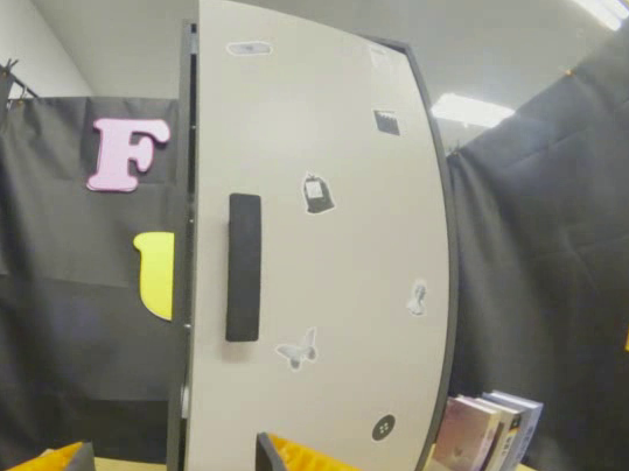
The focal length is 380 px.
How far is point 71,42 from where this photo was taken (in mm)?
1961

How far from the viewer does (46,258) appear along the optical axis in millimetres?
925

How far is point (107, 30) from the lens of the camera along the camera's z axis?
193.4cm

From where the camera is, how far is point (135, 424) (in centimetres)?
91.3

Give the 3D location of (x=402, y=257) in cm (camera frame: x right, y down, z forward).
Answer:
(9.2, 2.4, 38.1)

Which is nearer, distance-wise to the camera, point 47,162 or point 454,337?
point 454,337

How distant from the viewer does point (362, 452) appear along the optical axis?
31.8 cm

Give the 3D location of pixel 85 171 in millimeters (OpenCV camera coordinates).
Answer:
(-757, -260, 1074)

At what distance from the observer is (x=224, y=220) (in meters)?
0.308

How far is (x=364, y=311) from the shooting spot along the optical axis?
0.355 metres

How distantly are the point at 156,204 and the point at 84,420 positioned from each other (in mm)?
850

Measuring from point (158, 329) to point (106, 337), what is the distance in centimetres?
16.3

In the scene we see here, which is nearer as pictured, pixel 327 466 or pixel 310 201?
pixel 327 466

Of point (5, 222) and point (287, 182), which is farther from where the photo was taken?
point (5, 222)

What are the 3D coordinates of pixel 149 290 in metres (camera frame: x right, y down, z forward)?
(-0.505, 0.199, 1.065)

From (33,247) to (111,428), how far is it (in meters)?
0.711

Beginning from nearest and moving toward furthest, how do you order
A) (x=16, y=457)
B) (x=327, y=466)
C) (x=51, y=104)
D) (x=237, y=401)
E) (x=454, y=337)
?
(x=327, y=466) < (x=237, y=401) < (x=454, y=337) < (x=16, y=457) < (x=51, y=104)

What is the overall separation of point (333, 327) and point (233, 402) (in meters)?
0.117

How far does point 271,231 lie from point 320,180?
0.076 m

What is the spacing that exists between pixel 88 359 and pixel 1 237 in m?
0.536

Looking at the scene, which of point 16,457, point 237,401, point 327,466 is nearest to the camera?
point 327,466

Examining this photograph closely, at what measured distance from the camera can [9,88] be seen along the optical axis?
39.92 inches

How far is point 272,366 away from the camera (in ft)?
0.988
